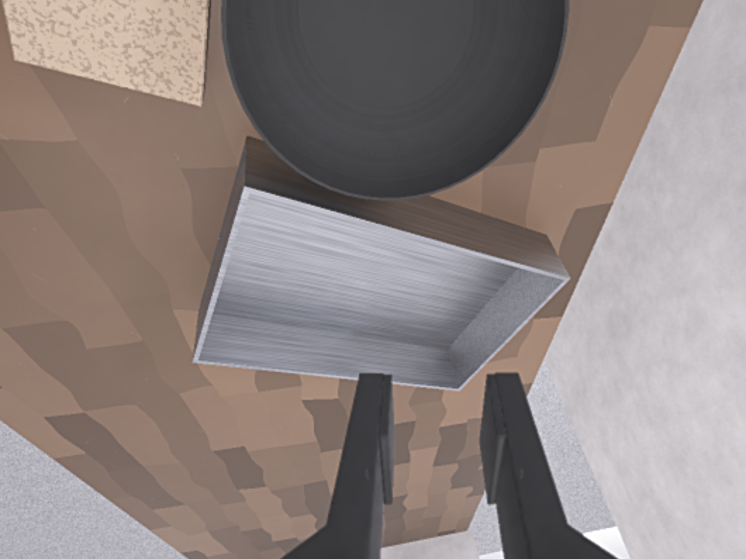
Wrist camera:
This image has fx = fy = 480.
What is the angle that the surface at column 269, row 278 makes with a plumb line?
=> 90°
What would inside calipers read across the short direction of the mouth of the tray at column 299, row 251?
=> 0.148m
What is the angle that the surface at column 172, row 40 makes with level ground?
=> 0°
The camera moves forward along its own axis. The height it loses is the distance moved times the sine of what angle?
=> 43°
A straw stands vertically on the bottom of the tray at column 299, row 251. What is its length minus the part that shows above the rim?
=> 0.044m
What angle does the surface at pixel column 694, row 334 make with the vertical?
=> 0°
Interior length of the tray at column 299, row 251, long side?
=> 0.220m
